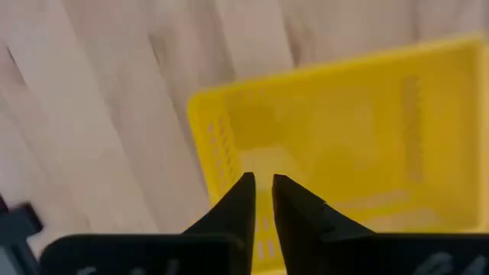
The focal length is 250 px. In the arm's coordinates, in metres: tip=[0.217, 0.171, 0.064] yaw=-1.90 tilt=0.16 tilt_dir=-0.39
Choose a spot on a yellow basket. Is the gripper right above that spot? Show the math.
Yellow basket: pixel (335, 145)
Spot straight below the gripper: (256, 143)
Offset right in the image: about 0.061 m
Offset up in the image: about -0.001 m
Image right, in the arm's axes = (cos(yaw), sin(yaw)) = (cos(-1.90), sin(-1.90)) = (-0.323, -0.946)
Image up, in the arm's axes = (-sin(yaw), cos(yaw)) = (0.946, -0.323)
Move = offset right * image right + offset up * image up = 0.061 * (-0.323, -0.946) + (-0.001) * (0.946, -0.323) = (-0.021, -0.057) m
Goal = tip + move = (0.217, 0.171) + (-0.021, -0.057) = (0.196, 0.114) m
Distance to move = sqrt((-0.021)^2 + (-0.057)^2) = 0.061 m
Lined up (within 0.02 m)? 0.061 >= 0.02, so no
